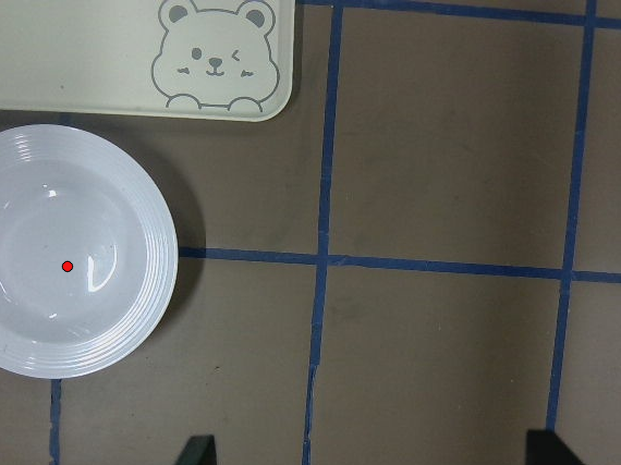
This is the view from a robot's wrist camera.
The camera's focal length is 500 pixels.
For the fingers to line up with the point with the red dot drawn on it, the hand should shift 259 mm left.
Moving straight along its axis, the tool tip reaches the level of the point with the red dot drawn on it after 315 mm.
